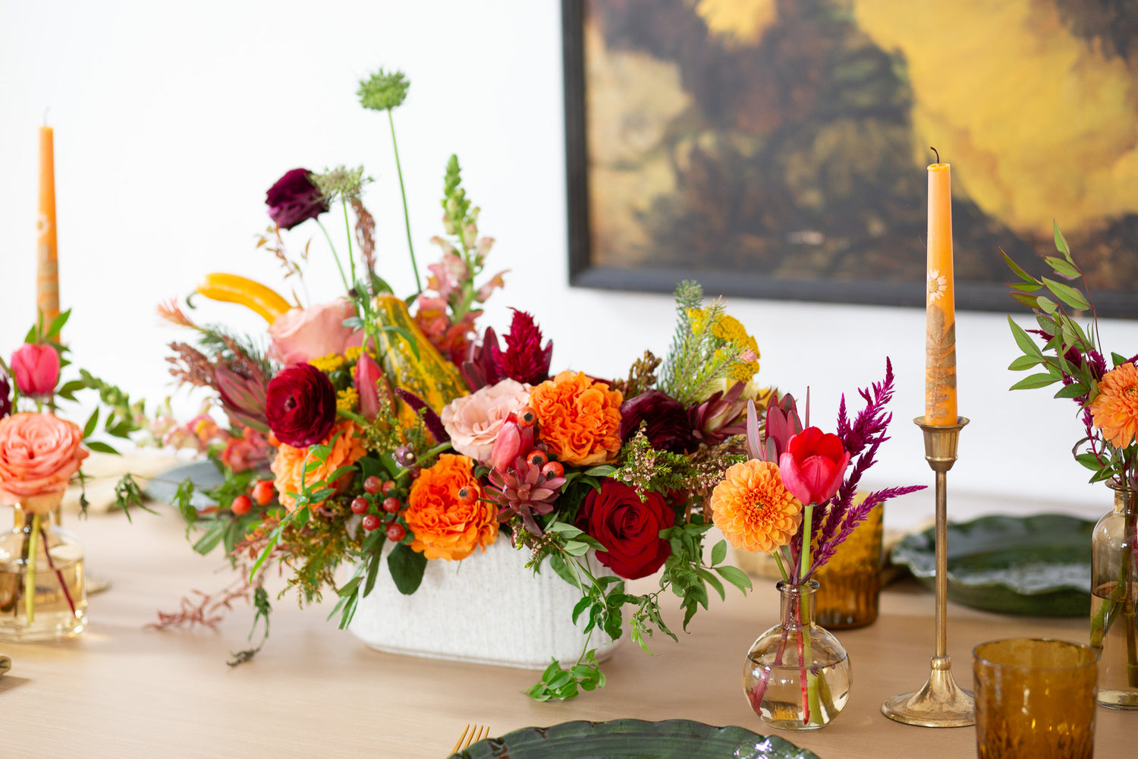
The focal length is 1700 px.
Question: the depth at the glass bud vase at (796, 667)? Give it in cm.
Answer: 137.2 centimetres

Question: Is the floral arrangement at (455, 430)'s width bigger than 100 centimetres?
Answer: no

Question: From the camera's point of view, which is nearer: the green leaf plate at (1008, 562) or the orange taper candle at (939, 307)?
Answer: the orange taper candle

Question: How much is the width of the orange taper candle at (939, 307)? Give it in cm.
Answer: 2.2 centimetres

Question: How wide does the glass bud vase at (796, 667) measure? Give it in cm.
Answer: 8.5 centimetres

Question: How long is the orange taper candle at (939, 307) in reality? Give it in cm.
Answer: 21.3 centimetres

